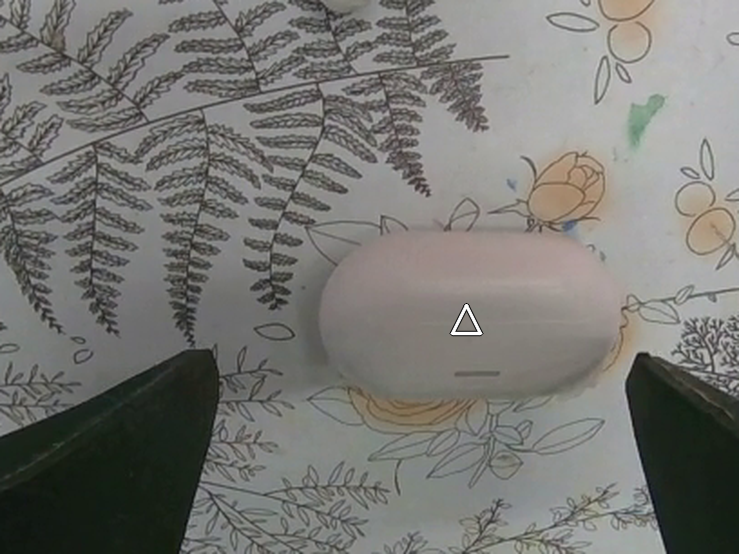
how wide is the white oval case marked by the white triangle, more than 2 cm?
yes
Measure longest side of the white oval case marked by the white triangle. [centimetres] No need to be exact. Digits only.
7
